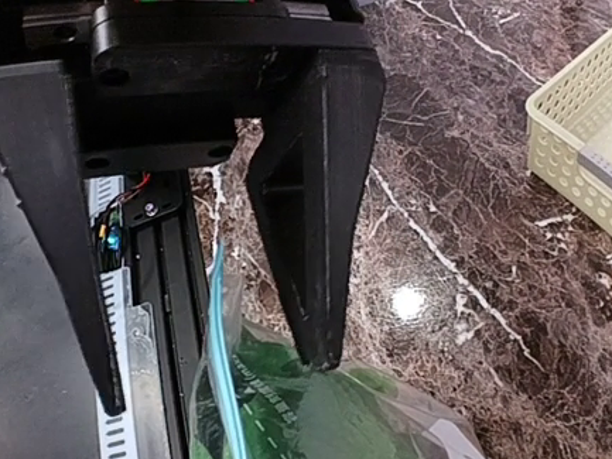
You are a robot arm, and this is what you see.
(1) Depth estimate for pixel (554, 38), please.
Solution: ~0.526 m.
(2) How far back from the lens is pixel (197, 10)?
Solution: ~0.103 m.
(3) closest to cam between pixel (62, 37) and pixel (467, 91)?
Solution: Pixel (62, 37).
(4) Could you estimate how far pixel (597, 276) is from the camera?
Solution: ~0.359 m.
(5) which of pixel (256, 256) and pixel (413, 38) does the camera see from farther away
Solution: Pixel (413, 38).
